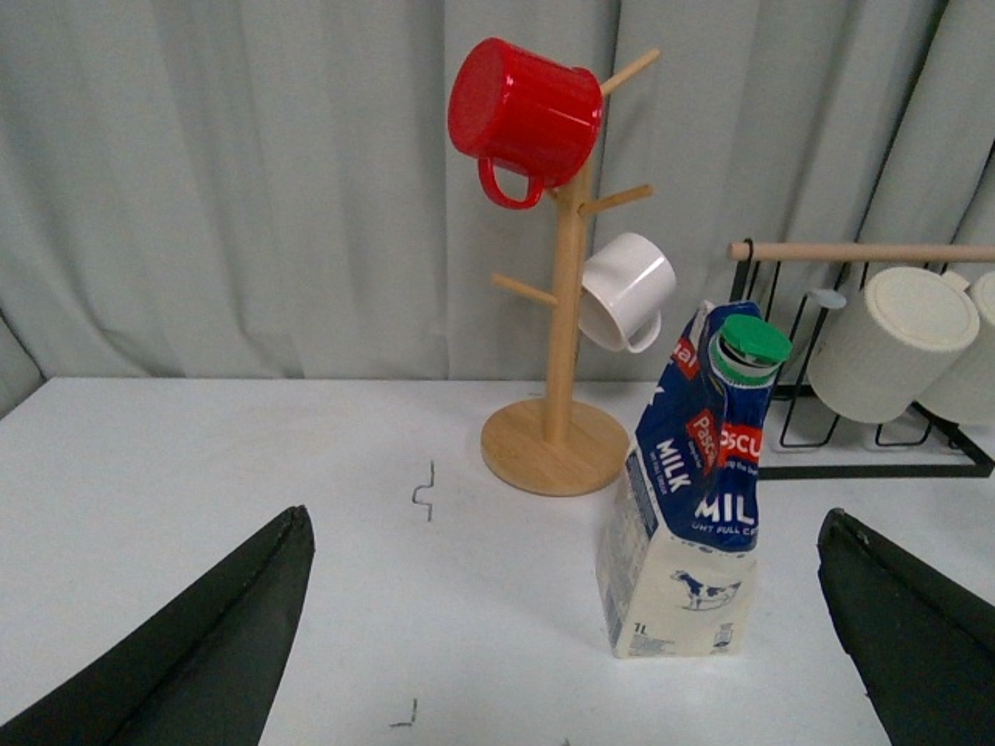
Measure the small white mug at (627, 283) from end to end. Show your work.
Real size ≈ 8.9 cm
Edges: (604, 348), (643, 239)
Size in pixels = sqrt((643 - 604)^2 + (348 - 239)^2) = 116 px
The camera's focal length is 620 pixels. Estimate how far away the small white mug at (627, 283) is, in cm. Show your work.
Depth = focal length * real size / size in pixels = 620 * 8.9 / 116 = 47.6 cm
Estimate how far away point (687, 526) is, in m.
0.296
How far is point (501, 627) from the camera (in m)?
0.388
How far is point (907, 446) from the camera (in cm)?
53.8
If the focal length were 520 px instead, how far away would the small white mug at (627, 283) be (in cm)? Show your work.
Depth = focal length * real size / size in pixels = 520 * 8.9 / 116 = 39.9 cm
